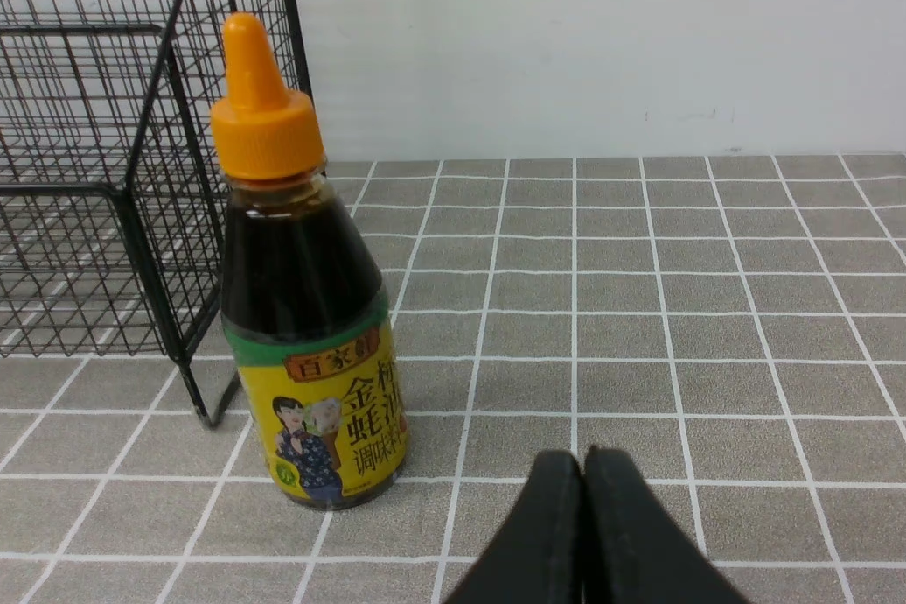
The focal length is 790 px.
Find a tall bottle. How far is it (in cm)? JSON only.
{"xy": [304, 298], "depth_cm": 26.1}
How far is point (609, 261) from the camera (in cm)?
46.9
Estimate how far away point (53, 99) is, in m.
0.558
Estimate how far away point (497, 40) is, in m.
0.528
